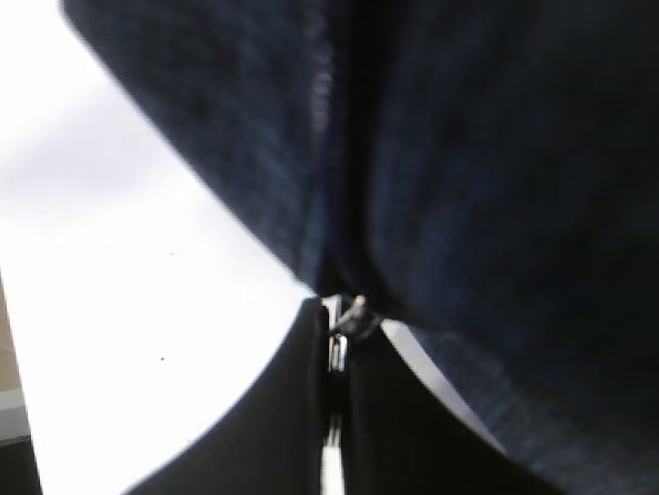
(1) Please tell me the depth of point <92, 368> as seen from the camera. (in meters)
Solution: 0.190 m
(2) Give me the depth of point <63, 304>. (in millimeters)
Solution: 203 mm
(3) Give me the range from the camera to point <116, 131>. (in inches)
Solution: 8.9 in
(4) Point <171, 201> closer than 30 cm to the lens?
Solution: Yes
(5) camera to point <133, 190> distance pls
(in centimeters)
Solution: 21.4 cm
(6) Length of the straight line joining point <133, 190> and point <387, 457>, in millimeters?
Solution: 176 mm
